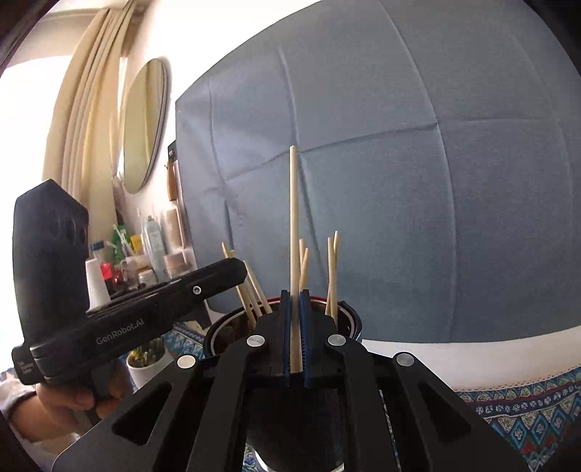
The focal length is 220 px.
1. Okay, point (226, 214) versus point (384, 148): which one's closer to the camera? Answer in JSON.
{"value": "point (384, 148)"}
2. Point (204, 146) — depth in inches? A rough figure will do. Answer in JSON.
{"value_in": 18}
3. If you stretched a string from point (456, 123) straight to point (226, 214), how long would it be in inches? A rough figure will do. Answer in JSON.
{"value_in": 17}
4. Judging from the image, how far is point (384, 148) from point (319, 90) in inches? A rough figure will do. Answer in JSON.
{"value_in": 5}
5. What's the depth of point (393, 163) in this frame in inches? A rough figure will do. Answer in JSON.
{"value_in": 10}
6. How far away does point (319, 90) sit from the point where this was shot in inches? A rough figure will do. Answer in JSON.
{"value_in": 11}
